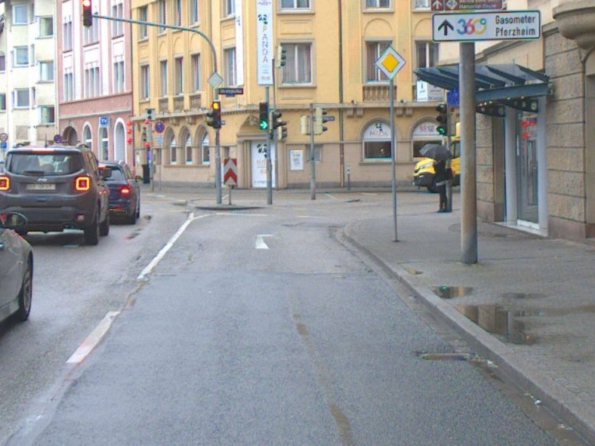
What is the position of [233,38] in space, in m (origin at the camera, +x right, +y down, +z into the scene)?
(-3.09, -8.50, 58.56)

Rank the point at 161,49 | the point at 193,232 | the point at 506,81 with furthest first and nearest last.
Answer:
the point at 161,49, the point at 193,232, the point at 506,81

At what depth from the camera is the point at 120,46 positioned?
7350cm

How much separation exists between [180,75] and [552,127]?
44.9 meters

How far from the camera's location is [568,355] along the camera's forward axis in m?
9.55

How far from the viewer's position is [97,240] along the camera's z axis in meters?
21.2

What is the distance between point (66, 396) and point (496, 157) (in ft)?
64.6

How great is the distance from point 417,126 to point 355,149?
125 inches

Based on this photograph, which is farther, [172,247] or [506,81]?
[506,81]

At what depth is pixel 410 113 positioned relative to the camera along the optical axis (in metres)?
57.1

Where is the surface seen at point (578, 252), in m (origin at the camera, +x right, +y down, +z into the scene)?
(4.16, 0.41, 17.98)

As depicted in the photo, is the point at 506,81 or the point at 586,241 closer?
the point at 586,241

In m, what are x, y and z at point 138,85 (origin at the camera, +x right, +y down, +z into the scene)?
(-9.20, -7.57, 70.54)

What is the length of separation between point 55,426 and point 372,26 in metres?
50.8

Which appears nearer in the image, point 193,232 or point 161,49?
point 193,232

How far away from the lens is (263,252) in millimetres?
19902

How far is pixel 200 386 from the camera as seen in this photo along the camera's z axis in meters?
8.58

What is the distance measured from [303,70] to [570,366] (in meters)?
49.1

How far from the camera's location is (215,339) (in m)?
10.7

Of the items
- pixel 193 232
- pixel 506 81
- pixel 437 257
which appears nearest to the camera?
pixel 437 257

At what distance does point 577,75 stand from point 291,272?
21.0ft

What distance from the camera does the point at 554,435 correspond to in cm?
729

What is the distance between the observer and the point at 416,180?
50.1 metres
